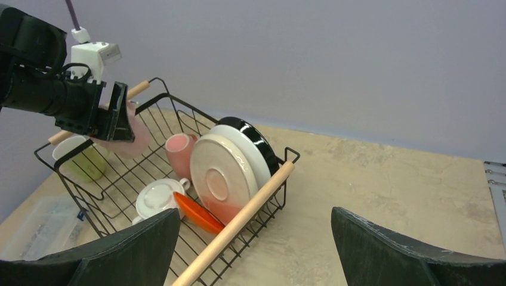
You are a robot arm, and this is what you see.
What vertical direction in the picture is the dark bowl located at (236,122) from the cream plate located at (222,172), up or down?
up
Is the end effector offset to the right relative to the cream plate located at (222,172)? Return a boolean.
true
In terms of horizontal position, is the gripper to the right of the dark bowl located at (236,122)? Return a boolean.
true
